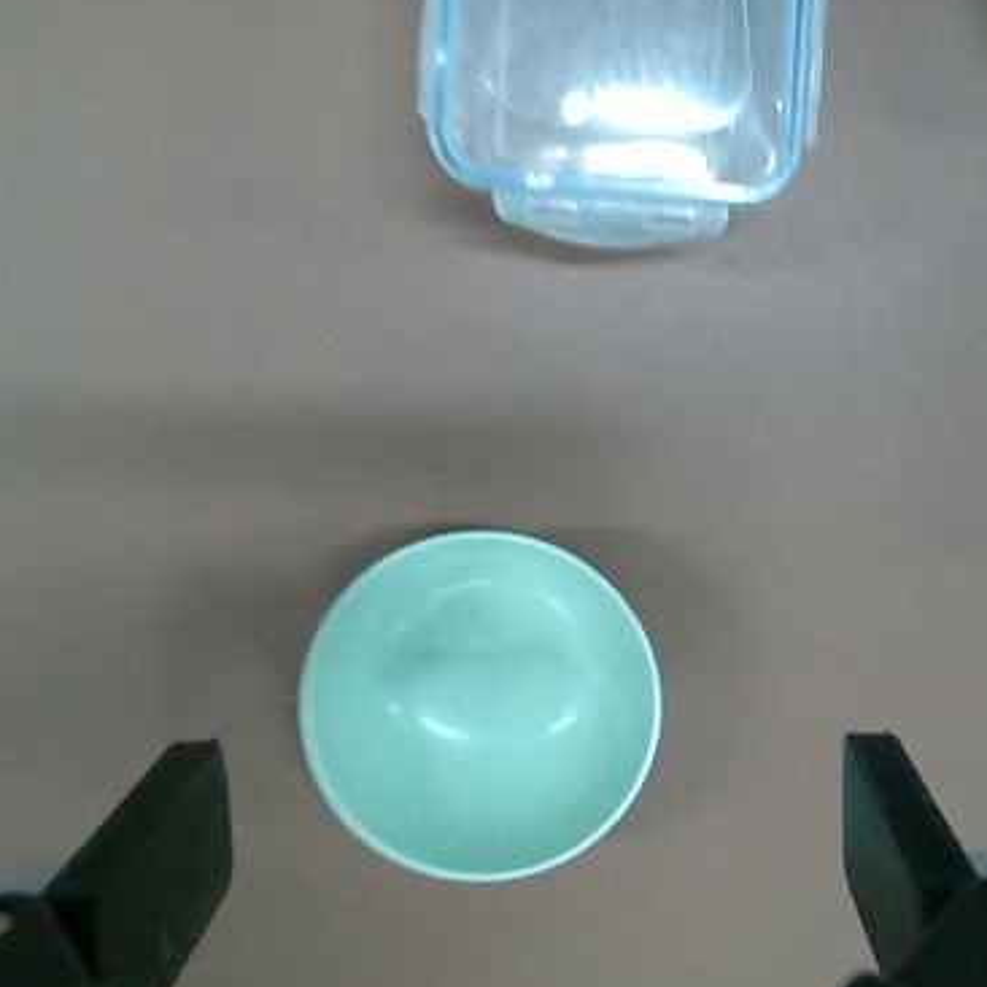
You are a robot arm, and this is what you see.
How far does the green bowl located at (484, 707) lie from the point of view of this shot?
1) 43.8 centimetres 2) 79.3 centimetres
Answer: 1
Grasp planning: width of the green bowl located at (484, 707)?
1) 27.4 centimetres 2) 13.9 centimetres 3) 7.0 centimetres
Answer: 2
